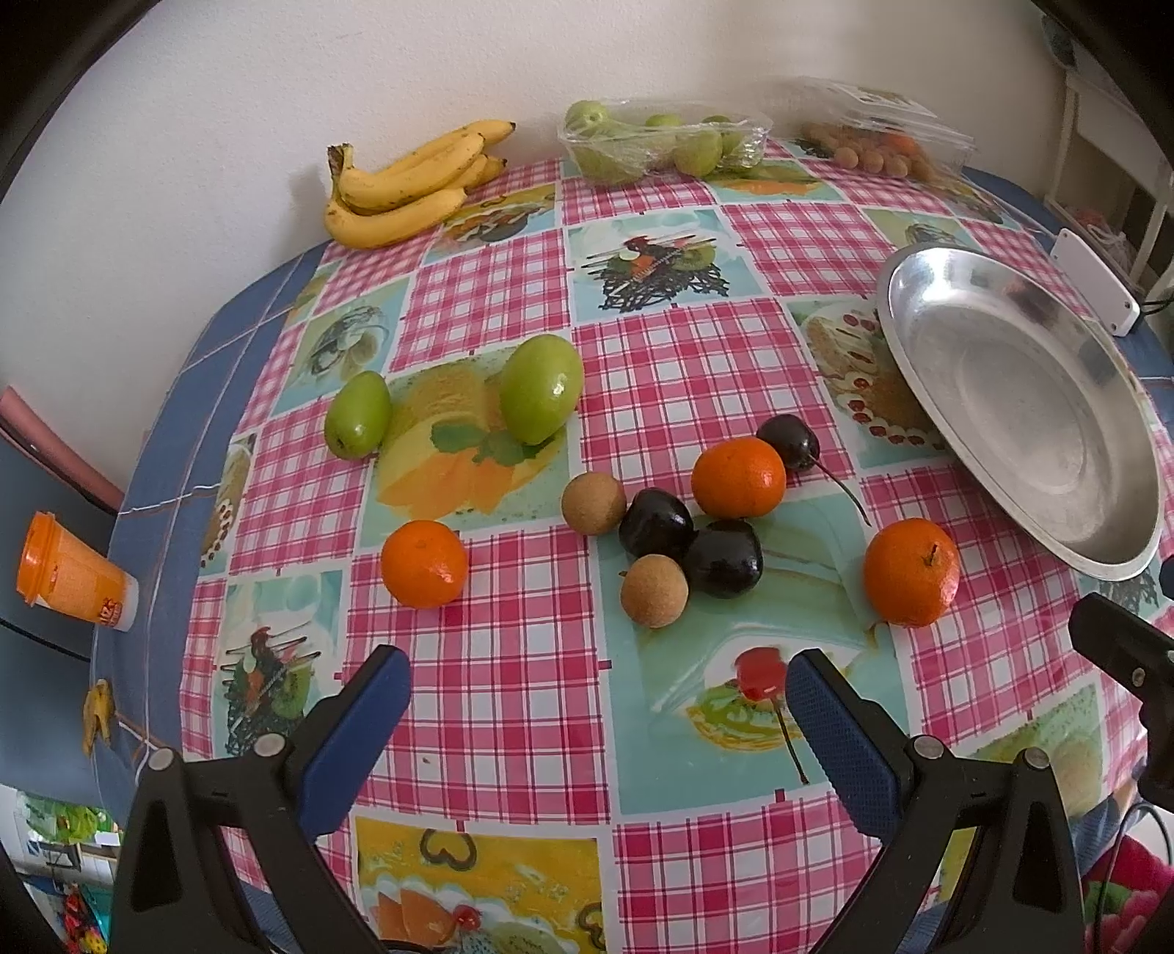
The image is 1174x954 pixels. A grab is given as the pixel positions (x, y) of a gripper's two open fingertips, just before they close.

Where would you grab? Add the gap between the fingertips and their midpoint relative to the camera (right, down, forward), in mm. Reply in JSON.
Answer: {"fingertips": [[403, 631], [473, 517]], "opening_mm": 60, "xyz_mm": [-69, 25, 188]}

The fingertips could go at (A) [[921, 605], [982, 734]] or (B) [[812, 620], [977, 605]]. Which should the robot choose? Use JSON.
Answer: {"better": "B", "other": "finger_hits_object"}

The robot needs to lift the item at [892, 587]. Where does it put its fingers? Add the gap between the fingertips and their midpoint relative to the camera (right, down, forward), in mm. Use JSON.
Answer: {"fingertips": [[858, 517], [936, 649]], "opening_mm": 64, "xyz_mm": [120, 26, 148]}

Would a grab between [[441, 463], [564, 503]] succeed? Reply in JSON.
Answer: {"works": false, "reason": "misses"}

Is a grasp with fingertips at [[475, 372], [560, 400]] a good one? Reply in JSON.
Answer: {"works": false, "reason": "finger_hits_object"}

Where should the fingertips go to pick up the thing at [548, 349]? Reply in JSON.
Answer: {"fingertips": [[486, 410], [603, 364]]}

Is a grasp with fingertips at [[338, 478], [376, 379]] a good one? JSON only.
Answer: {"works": true}

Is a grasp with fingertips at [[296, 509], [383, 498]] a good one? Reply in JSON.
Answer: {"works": false, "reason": "misses"}

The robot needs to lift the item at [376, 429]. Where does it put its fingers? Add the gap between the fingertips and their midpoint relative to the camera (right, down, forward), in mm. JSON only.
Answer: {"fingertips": [[336, 490], [386, 368]], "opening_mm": 88, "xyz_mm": [-139, -55, 239]}

